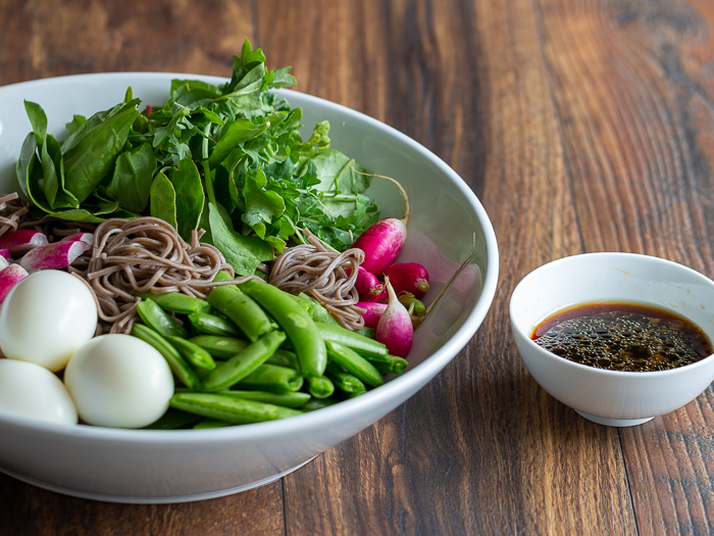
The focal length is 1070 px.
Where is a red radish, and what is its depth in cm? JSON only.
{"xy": [395, 326], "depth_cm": 51.8}
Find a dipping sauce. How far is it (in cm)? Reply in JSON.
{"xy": [622, 336], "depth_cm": 53.4}
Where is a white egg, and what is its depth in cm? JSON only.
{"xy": [118, 382], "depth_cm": 43.7}
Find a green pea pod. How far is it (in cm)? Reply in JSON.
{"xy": [230, 407], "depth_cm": 44.1}
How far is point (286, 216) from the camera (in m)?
0.553
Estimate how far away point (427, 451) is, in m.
0.511
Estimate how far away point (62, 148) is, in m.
0.576
